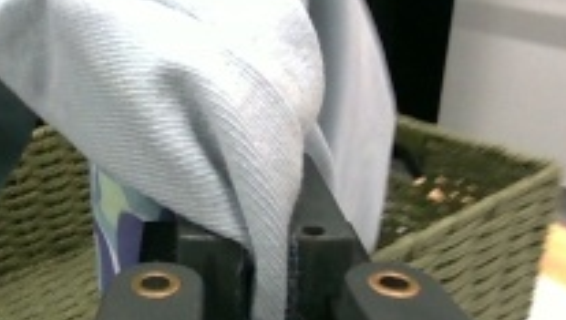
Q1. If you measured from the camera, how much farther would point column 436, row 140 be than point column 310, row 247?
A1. Approx. 12.6 inches

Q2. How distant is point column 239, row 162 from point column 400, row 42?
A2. Approx. 58.1 inches

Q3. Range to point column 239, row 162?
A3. Approx. 3.2 inches

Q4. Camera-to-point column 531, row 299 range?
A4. Approx. 15.4 inches

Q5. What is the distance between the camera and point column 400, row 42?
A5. Approx. 59.1 inches

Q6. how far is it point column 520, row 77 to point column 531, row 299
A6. Approx. 50.6 inches

